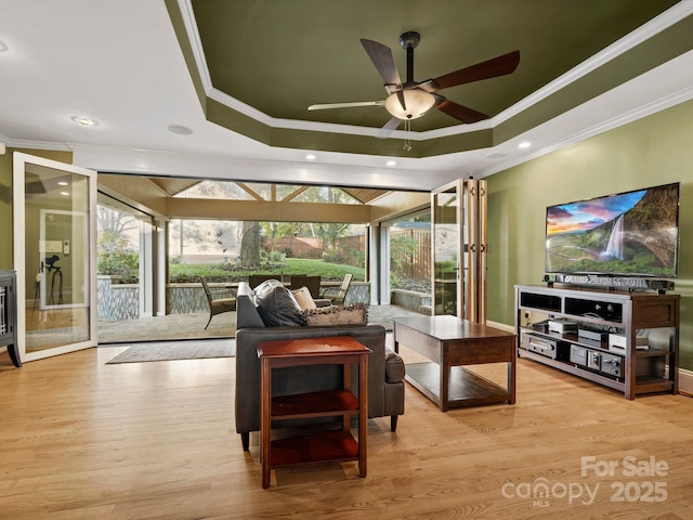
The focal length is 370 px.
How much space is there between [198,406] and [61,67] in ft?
8.80

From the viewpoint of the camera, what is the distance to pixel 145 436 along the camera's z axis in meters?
2.27

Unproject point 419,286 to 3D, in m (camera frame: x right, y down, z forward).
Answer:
(1.67, 0.61, 8.42)

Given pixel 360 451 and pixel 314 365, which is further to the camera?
pixel 314 365

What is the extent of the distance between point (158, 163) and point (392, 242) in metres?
6.03

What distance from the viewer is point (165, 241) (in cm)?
828

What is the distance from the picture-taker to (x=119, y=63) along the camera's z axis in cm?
262

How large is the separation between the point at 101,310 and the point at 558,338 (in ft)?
24.7

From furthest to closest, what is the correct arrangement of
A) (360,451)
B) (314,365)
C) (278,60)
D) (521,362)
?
1. (521,362)
2. (278,60)
3. (314,365)
4. (360,451)

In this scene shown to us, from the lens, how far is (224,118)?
3799 mm

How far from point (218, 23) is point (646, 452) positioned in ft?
12.5

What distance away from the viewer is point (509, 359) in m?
2.74

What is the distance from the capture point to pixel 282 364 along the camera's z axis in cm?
176

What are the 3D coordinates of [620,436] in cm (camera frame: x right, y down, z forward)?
(169, 108, 227)

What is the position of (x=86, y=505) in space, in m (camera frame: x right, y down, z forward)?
(-1.15, 1.08, 1.62)

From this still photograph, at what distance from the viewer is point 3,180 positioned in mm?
4305

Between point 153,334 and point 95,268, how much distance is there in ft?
4.82

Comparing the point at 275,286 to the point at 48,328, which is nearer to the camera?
the point at 275,286

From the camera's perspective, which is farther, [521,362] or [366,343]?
[521,362]

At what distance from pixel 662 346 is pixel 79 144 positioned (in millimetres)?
6370

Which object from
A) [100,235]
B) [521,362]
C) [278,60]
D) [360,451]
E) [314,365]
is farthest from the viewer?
[100,235]

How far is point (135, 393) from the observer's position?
2.99 metres

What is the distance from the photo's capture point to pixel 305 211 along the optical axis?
856cm
